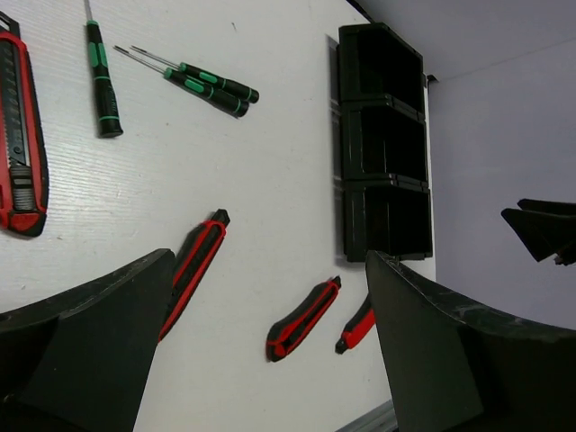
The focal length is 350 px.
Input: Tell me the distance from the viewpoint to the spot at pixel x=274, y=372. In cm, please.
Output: 43.3 centimeters
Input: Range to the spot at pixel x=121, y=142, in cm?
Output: 31.8 centimeters
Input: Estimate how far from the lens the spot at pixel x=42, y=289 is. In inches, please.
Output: 10.6 inches
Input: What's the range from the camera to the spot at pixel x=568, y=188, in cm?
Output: 70.8 centimeters
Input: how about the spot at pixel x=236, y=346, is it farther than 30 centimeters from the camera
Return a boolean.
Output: true
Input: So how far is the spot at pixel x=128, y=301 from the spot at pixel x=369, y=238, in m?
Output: 0.534 meters
